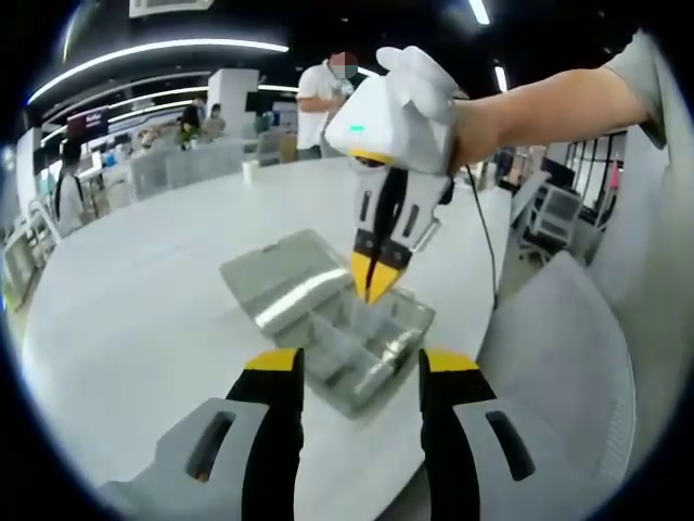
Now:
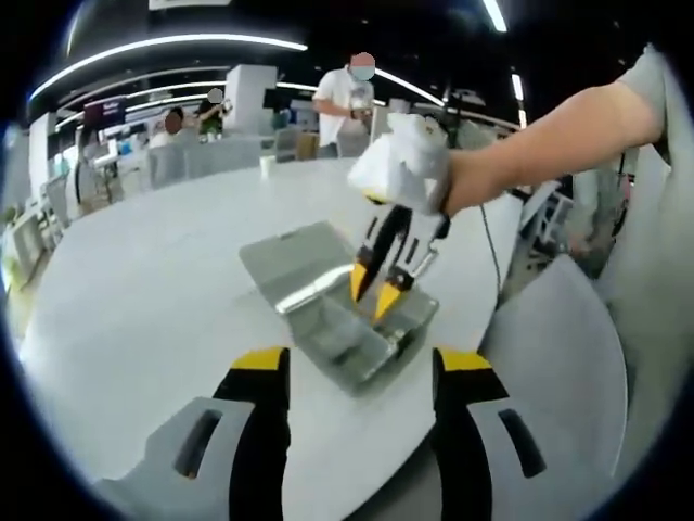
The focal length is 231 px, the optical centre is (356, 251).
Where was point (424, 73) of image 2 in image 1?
hidden
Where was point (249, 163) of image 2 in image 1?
[233, 169]
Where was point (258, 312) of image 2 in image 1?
[243, 332]
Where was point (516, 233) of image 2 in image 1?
[508, 226]
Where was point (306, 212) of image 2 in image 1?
[290, 218]
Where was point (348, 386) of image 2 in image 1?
[344, 408]
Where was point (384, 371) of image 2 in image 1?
[381, 388]
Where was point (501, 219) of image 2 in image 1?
[491, 211]
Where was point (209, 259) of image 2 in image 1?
[192, 275]
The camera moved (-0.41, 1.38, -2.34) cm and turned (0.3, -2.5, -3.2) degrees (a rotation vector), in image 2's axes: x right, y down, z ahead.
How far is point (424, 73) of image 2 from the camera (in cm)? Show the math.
In image 1: hidden, so can't triangulate
Depth ≈ 346.7 cm
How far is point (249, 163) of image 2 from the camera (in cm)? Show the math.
In image 1: (233, 169)
Lens distortion: too large to triangulate
Depth ≈ 110.0 cm
